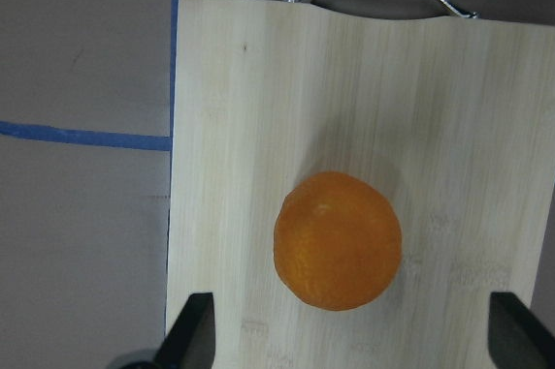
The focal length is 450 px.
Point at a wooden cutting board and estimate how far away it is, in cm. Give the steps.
Position in the image: (442, 110)
Edges: (172, 181), (547, 215)
Size in the image = √((547 − 172)² + (215 − 181)²) = 377 px
True size ≈ 24.1 cm
Distance from the camera = focal length × true size ÷ size in the image = 450 × 24.1 ÷ 377 = 28.8 cm
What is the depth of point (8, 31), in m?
0.299
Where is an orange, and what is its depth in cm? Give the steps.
Position in the image: (337, 230)
Edges: (313, 305), (361, 181)
Size in the image = √((361 − 313)² + (305 − 181)²) = 133 px
True size ≈ 7.1 cm
Distance from the camera = focal length × true size ÷ size in the image = 450 × 7.1 ÷ 133 = 24.0 cm
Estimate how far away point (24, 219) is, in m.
0.322
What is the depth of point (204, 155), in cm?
29.2
